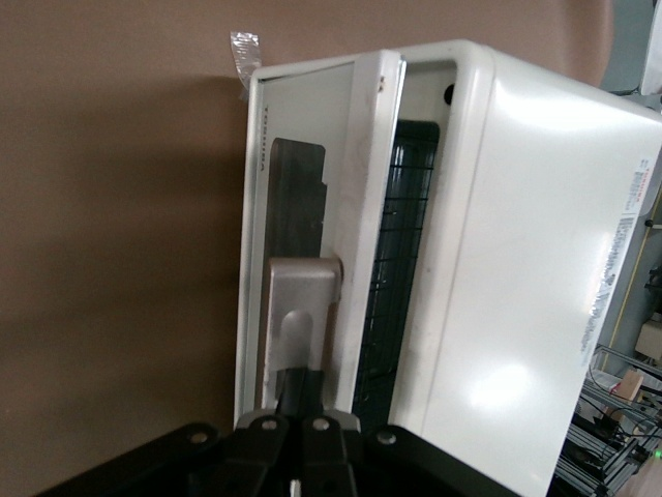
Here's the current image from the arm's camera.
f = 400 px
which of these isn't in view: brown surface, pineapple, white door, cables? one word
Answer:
Pineapple
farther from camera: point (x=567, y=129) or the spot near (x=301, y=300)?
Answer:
Point (x=567, y=129) lies farther out.
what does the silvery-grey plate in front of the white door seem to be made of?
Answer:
It looks like it's made of metal.
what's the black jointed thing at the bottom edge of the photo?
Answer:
The robot's gripper
